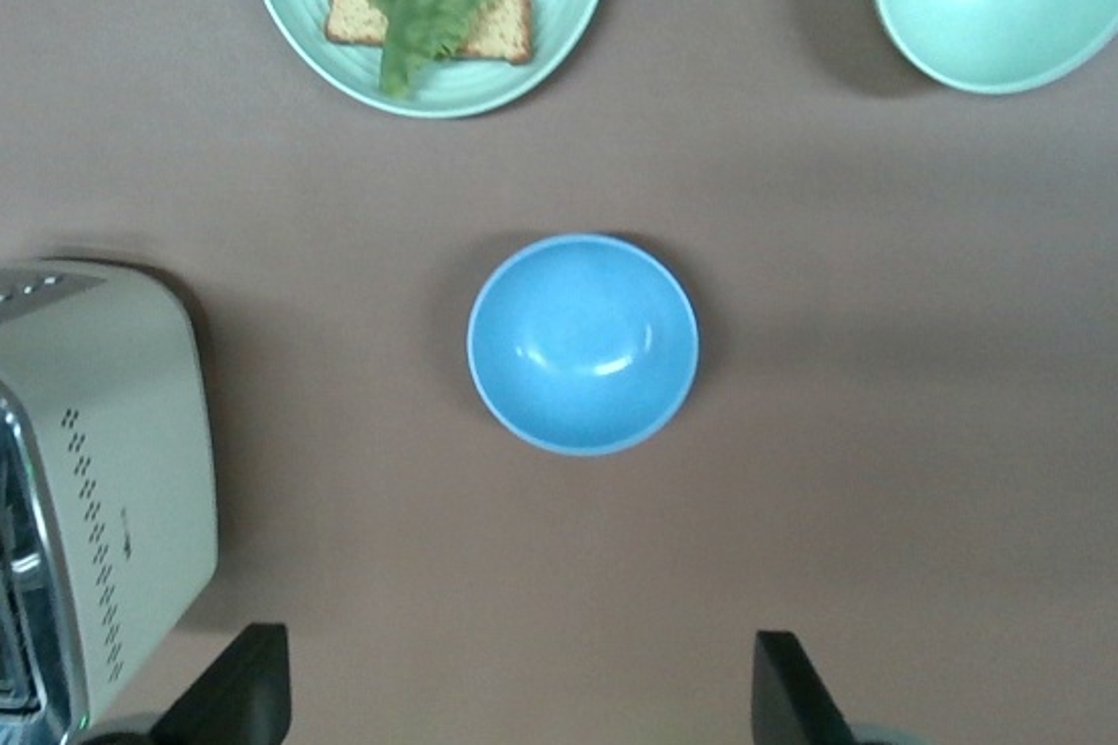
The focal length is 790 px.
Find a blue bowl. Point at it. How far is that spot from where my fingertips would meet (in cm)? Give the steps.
Where the fingertips would meet: at (523, 673), depth: about 16.4 cm
Blue bowl: at (581, 330), depth: about 50.1 cm
Ahead = object depth - fingertip depth = 50.1 - 16.4 = 33.7 cm
Right of the fingertips: about 1.6 cm
Down from the fingertips: about -9.0 cm
Total distance = sqrt(ahead^2 + right^2 + down^2) = sqrt(33.7^2 + 1.6^2 + (-9.0)^2) = 34.9 cm
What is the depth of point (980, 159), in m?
0.468
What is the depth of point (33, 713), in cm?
42.0
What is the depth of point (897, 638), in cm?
58.4
